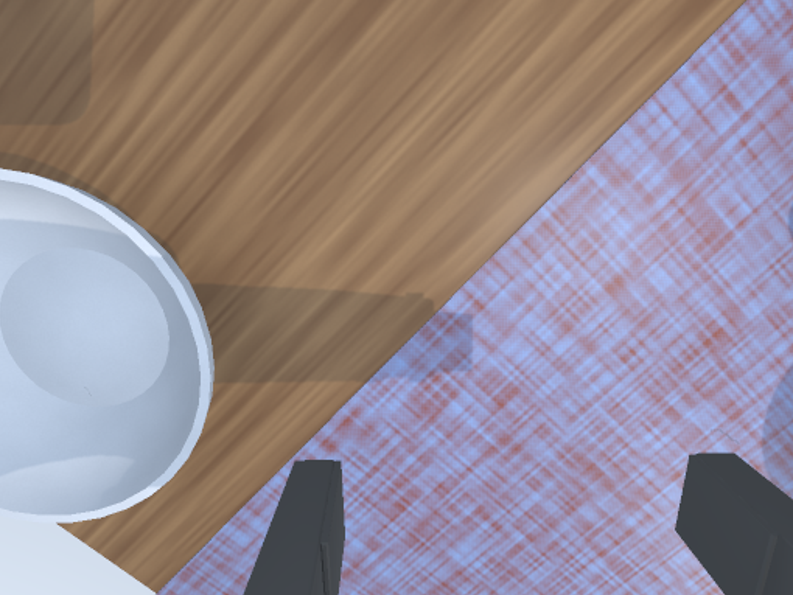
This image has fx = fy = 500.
Compute the left/right, up/down and forward/back components of the move to the bowl at (41, 348), in the hand frame. Measure in centimetres. Tell me briefly. -> Move 15.7 cm left, 0.2 cm up and 8.5 cm forward.
Align with the spot at (636, 308): left or right? Tell me briefly. -> It's right for the spot at (636, 308).
For the gripper to line up with the spot at (636, 308), what vertical move in the tool frame is needed, in centimetres? Tell me briefly. -> 1.6 cm up in the wrist view.
Does the spot at (541, 17) lie on the left-hand or right-hand side of the gripper? Tell me briefly. -> From what I can see, right.
How far must the end effector move forward until its tips are level with the spot at (513, 314), in centimetres? Tell me briefly. -> Approx. 9.0 cm.
does the gripper need to shift right to line up with the spot at (513, 314) -> Yes
